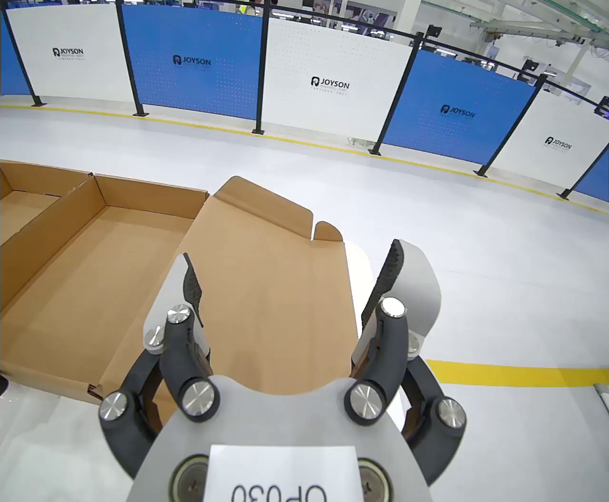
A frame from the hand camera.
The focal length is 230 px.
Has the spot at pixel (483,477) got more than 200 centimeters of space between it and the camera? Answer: no
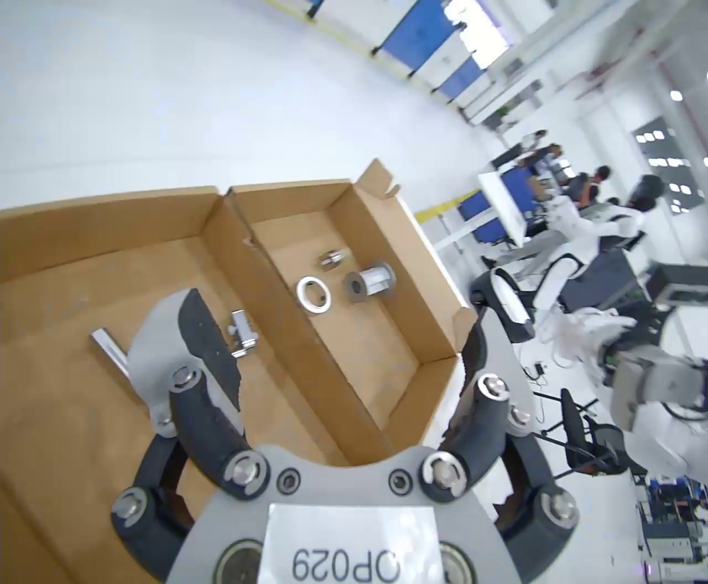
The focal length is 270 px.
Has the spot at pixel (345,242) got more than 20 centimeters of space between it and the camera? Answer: yes
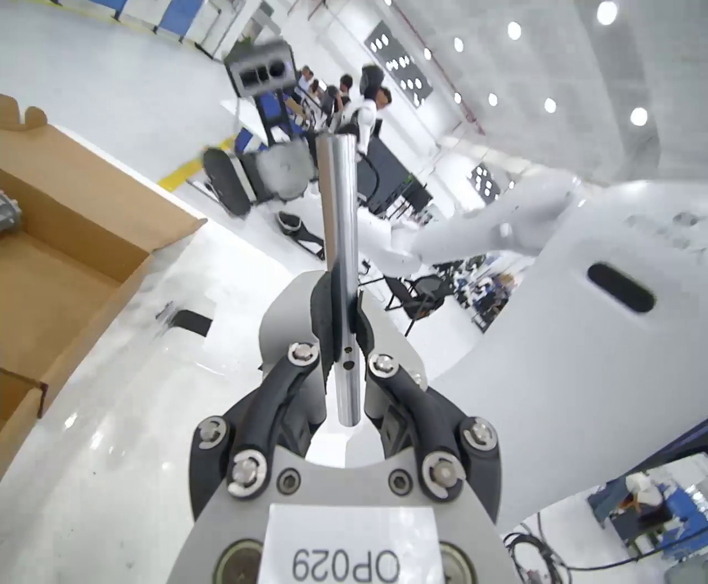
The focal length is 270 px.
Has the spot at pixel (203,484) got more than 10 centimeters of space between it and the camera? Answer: no
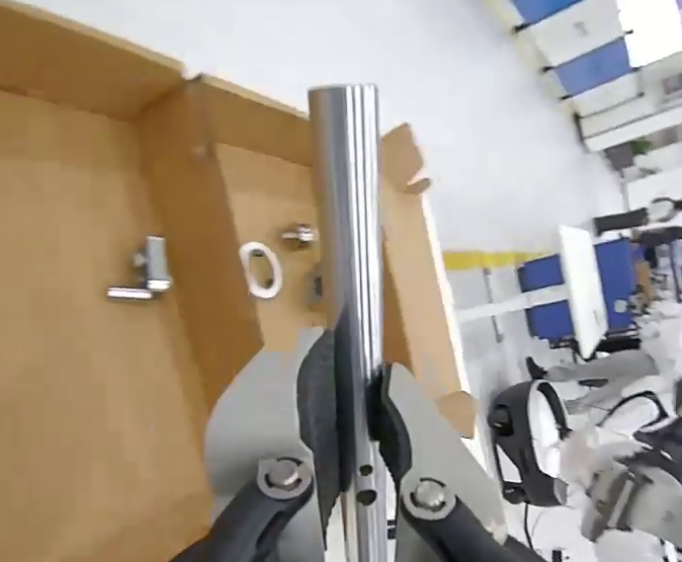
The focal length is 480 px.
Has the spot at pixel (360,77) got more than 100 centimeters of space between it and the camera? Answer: yes
